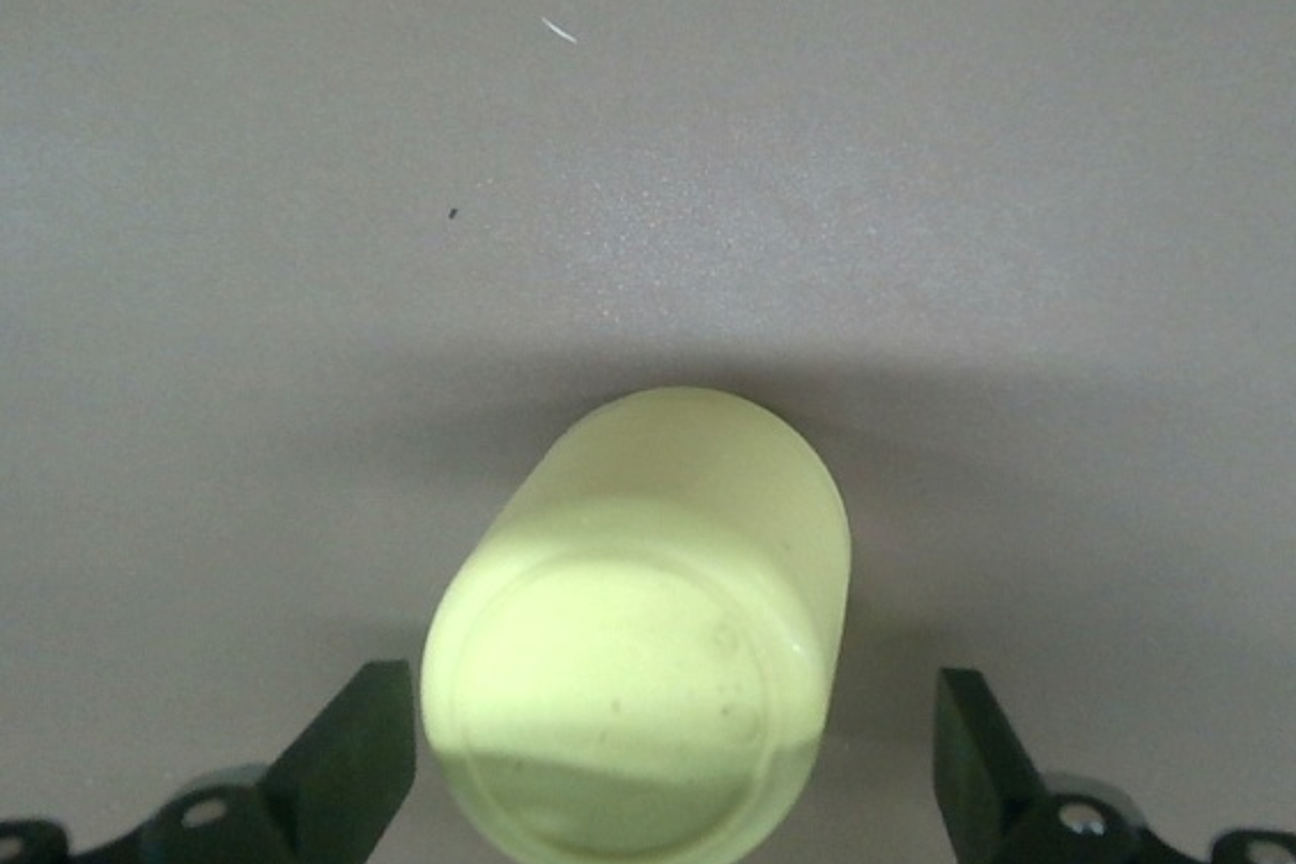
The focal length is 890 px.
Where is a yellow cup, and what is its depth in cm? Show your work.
Location: (630, 656)
Edges: (492, 529), (814, 757)
Apparent size = sqrt((814 - 492)**2 + (757 - 529)**2) = 395 px
True size ~ 5.4 cm
Distance = focal length * true size / apparent size = 890 * 5.4 / 395 = 12.2 cm
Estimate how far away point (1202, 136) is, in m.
0.193
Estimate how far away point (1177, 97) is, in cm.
19.3
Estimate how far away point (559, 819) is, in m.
0.119
